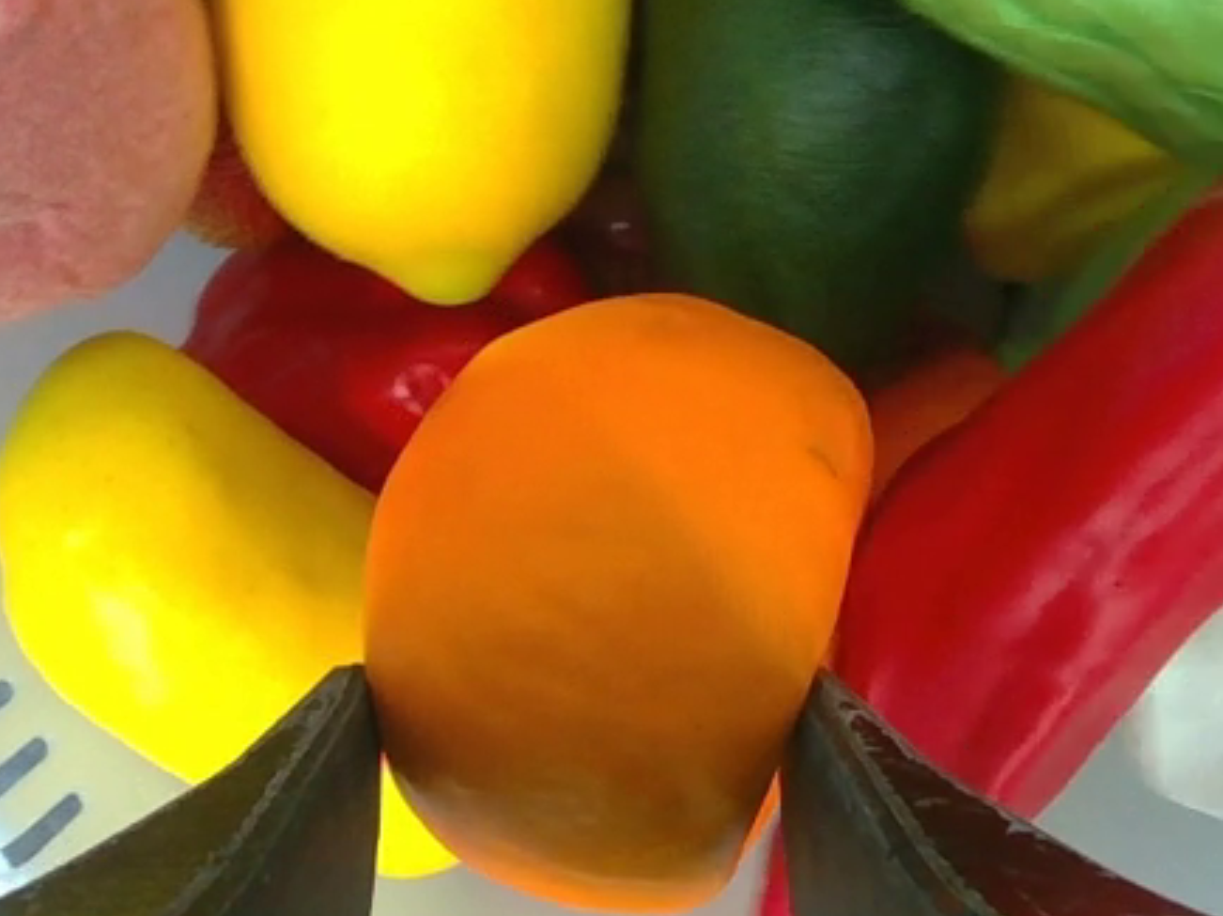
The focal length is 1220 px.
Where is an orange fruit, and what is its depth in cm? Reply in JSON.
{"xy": [618, 511], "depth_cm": 13.0}
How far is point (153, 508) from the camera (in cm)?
18.2
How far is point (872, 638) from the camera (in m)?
0.159
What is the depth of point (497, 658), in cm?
13.3
